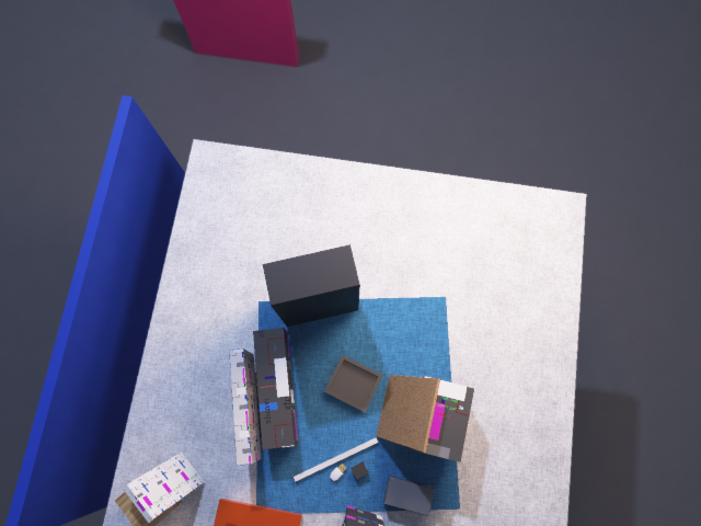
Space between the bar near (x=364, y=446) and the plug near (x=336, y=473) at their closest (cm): 0.7
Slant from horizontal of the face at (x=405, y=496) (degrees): 0
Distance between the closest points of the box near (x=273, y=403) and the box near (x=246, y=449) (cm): 1.3
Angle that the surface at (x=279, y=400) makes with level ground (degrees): 0
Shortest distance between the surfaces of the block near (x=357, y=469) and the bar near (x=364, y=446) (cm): 2.0
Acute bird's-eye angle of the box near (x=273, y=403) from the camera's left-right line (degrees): 83
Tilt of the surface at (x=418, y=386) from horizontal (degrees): 68
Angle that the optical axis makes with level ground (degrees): 76
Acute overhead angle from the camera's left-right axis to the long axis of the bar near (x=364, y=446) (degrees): 24
